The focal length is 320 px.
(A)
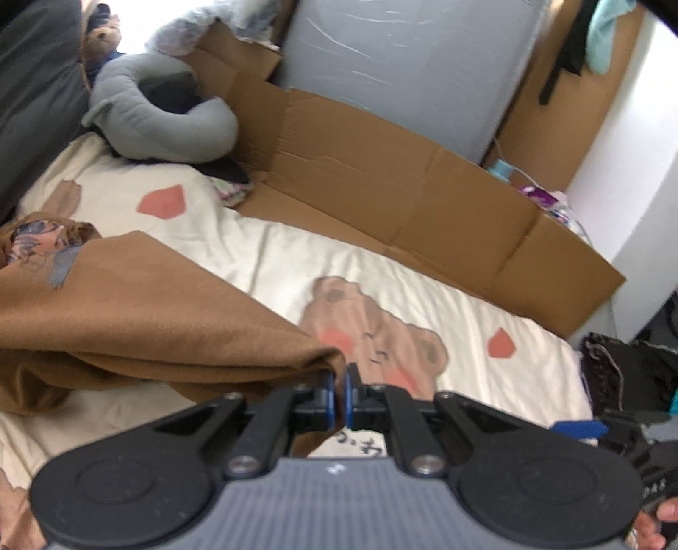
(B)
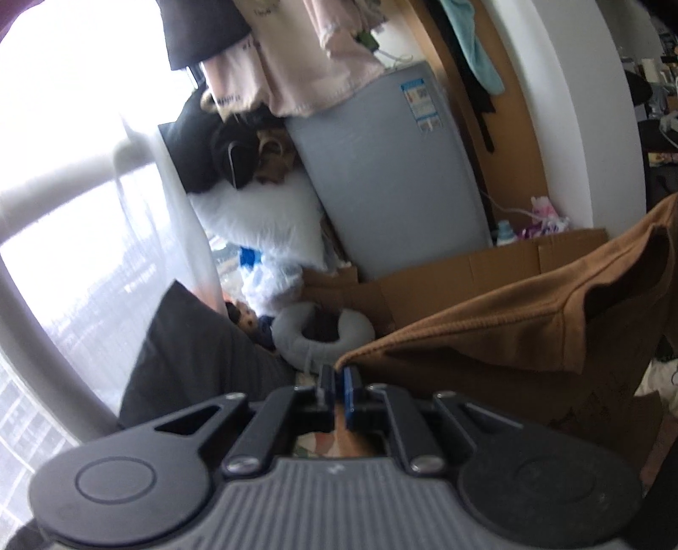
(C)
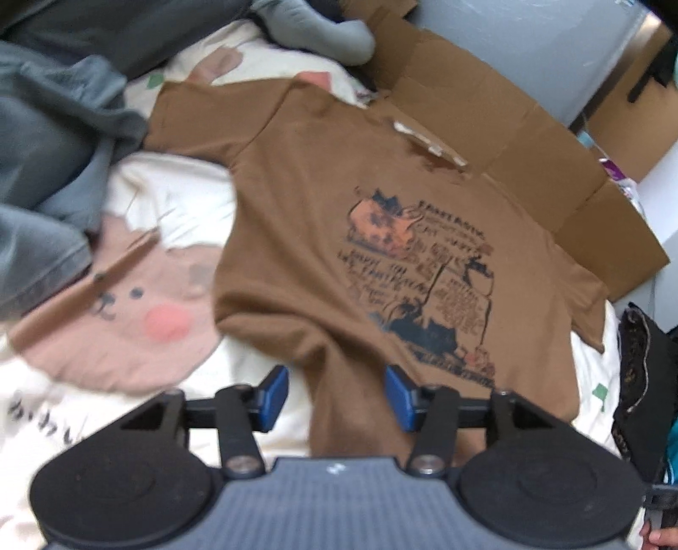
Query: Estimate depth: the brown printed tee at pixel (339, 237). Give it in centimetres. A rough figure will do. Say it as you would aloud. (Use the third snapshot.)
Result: thirty-two centimetres
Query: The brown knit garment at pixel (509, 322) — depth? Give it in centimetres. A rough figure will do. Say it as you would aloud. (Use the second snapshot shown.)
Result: fourteen centimetres
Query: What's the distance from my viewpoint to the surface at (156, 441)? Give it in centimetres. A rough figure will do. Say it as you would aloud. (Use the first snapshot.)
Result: six centimetres
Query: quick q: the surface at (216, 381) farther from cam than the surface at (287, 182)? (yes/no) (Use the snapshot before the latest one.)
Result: no
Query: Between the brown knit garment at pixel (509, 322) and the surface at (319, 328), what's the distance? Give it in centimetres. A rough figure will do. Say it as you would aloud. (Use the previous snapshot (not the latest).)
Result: seventy-nine centimetres
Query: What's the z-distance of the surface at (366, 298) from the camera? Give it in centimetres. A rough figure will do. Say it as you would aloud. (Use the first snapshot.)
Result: forty-two centimetres
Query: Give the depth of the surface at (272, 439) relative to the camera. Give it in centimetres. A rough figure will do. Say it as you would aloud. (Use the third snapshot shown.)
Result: twenty centimetres
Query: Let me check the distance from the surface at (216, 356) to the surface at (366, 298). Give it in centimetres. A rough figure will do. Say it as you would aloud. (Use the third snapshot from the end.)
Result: thirty-one centimetres
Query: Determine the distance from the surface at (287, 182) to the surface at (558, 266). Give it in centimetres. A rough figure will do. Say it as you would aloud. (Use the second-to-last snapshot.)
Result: eighty-one centimetres
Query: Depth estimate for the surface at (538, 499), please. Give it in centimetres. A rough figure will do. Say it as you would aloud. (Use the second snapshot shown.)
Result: four centimetres
